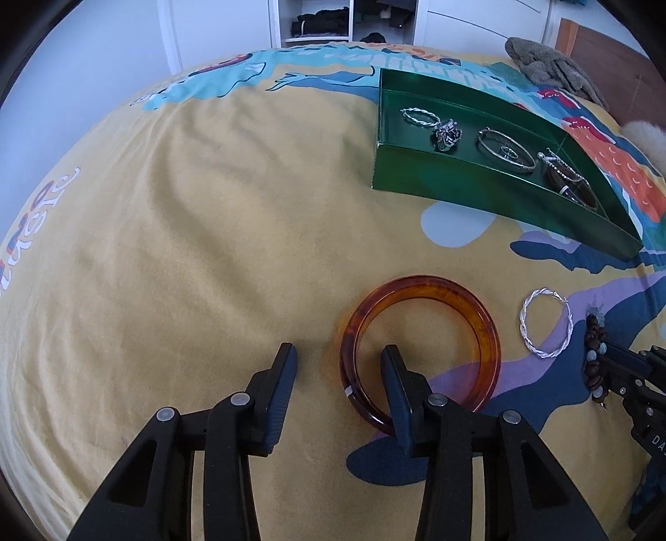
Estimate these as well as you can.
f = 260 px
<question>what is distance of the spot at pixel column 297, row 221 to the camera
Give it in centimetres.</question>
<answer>13.9</answer>
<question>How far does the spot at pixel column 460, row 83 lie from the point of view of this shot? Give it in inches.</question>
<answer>11.8</answer>
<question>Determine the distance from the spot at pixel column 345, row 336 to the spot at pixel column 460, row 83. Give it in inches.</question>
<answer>18.2</answer>
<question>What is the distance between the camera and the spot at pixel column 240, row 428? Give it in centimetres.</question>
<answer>6.6</answer>
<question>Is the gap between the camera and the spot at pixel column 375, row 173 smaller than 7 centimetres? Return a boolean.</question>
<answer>False</answer>
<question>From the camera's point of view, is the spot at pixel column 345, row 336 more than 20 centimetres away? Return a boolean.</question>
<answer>False</answer>
